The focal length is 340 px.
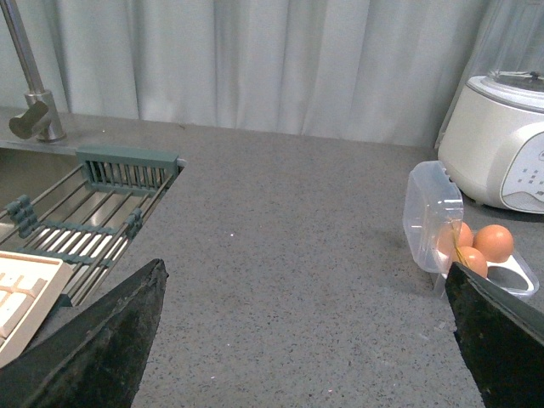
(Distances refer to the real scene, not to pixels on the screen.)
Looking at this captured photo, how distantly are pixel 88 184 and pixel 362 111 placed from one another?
0.566 m

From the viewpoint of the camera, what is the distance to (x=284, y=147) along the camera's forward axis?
2.288ft

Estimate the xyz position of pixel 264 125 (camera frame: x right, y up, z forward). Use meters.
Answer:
(-0.015, 0.184, 0.746)

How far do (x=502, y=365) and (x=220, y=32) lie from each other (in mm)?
718

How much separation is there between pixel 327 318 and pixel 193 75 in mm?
581

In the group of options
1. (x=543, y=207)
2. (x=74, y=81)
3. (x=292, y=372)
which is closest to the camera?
(x=292, y=372)

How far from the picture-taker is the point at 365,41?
63.5 cm

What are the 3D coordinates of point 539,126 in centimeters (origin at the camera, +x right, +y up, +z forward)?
(35.7, 11.1, 44.8)

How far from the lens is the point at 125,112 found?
775 millimetres

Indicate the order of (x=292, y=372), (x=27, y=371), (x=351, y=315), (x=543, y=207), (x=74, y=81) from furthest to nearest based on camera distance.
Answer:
1. (x=74, y=81)
2. (x=543, y=207)
3. (x=351, y=315)
4. (x=292, y=372)
5. (x=27, y=371)

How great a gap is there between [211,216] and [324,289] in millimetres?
193

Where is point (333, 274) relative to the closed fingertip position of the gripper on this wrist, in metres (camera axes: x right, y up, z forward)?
(0.063, -0.054, 0.292)

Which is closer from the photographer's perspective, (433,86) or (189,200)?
(189,200)

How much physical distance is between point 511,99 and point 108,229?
616 mm

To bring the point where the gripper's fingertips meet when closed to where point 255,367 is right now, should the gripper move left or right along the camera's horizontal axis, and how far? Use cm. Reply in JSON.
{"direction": "left", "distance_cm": 2.3}

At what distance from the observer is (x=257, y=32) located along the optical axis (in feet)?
2.113

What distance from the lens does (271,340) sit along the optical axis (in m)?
0.315

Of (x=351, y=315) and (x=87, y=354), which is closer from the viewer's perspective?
(x=87, y=354)

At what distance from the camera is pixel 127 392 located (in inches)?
3.16

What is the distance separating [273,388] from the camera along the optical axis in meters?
0.278

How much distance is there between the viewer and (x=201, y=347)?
1.001 ft

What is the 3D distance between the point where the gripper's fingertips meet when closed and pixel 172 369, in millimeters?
236

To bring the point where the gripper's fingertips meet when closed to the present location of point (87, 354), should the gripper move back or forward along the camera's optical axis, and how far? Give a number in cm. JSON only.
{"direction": "back", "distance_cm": 3.7}

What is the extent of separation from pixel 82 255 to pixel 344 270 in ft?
1.190

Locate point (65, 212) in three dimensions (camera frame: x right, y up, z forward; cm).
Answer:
(-36.4, -0.7, 59.2)

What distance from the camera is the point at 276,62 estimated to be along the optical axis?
0.669m
